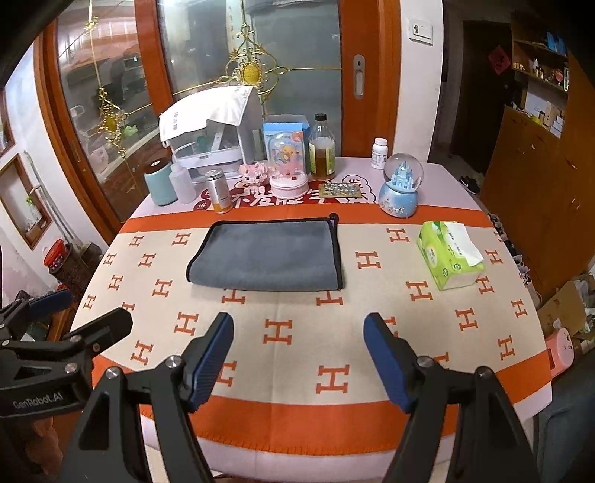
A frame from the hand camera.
What depth would a depth sensor at the camera report for the spot at (x=253, y=94)?
(a) 56.6 cm
(b) 27.5 cm
Answer: (a) 56.6 cm
How far back from the lens is the spot at (x=148, y=409)?
(a) 64.9 cm
(b) 16.0 cm
(c) 40.7 cm
(d) 25.5 cm
Answer: (d) 25.5 cm
What's the distance from my viewpoint to the spot at (x=111, y=233)?
(a) 24.6 cm
(b) 52.1 cm
(c) 233.6 cm
(d) 110.3 cm
Answer: (d) 110.3 cm
What's the z-distance of the spot at (x=178, y=282) from the camera?
(a) 43.4 cm
(b) 87.4 cm
(c) 21.5 cm
Answer: (a) 43.4 cm
Can you tell how far the spot at (x=330, y=190) is from the camera?
(a) 60.4 cm
(b) 122.2 cm
Answer: (a) 60.4 cm
Estimate the distance between the camera and the spot at (x=358, y=162).
(a) 72.5 cm
(b) 147.1 cm
(c) 298.5 cm
(d) 605.5 cm
Answer: (a) 72.5 cm
How far off is the spot at (x=326, y=339) from whoever took this picture?
(a) 22.5 cm
(b) 34.3 cm
(c) 14.8 cm
(d) 52.2 cm
Answer: (b) 34.3 cm
